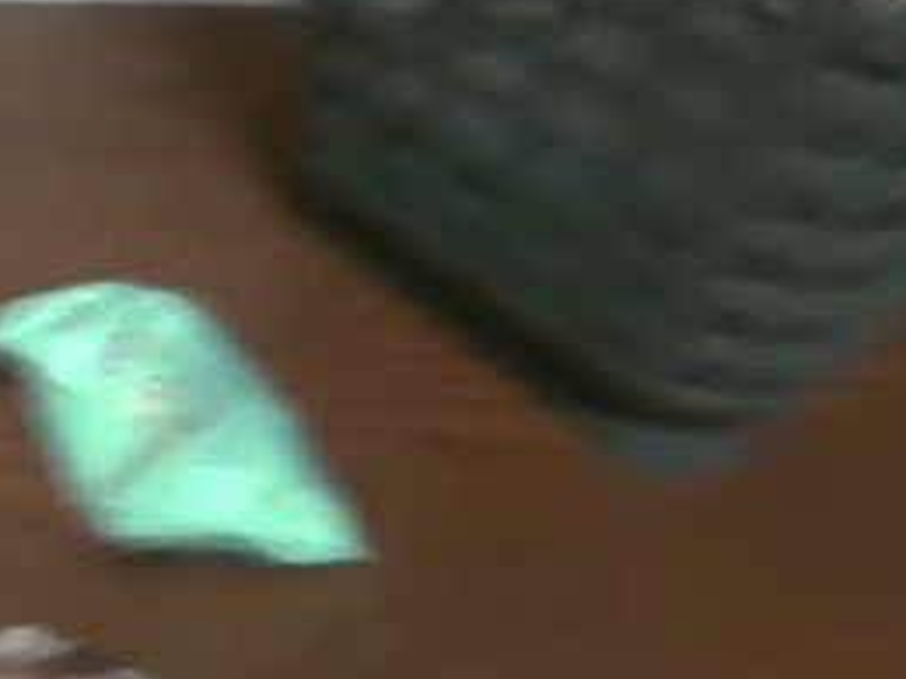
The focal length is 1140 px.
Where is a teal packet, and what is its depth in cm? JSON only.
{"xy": [169, 435], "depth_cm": 31.7}
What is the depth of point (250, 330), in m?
0.411
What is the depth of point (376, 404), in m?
0.392
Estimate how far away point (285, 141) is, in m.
0.527
